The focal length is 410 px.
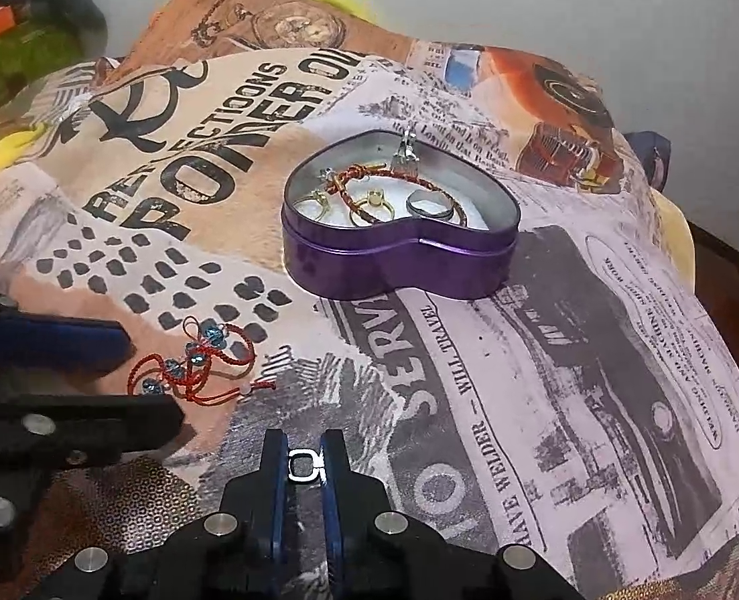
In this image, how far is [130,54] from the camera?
45.7 cm

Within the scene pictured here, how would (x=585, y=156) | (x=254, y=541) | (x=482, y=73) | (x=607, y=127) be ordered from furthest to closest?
(x=482, y=73), (x=607, y=127), (x=585, y=156), (x=254, y=541)

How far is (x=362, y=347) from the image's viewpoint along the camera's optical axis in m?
0.14

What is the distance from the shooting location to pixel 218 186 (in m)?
0.21

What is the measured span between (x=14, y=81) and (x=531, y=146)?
1.41m

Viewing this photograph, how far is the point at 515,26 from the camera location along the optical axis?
41.66 inches

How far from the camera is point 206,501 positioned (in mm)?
100

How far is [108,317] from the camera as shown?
0.14 m

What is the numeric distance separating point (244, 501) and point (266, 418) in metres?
0.04

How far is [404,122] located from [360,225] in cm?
13.5

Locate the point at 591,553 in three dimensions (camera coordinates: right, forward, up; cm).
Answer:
(7.3, 9.6, -7.3)

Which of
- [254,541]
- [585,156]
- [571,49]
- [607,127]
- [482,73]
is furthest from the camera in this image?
[571,49]

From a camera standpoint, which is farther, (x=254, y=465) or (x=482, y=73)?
(x=482, y=73)

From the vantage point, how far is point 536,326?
0.531 ft

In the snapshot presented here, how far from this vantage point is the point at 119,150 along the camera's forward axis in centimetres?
21.5

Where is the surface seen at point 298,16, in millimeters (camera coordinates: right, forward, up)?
(-80, 489, 412)

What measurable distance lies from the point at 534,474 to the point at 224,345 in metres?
0.11

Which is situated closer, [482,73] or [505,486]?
[505,486]

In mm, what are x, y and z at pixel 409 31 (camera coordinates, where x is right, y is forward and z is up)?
(170, 1146, 873)

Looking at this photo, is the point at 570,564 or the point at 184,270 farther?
the point at 184,270

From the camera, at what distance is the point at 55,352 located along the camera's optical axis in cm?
10.4

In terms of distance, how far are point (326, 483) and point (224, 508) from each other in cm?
2.6

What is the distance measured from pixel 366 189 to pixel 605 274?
13.3cm
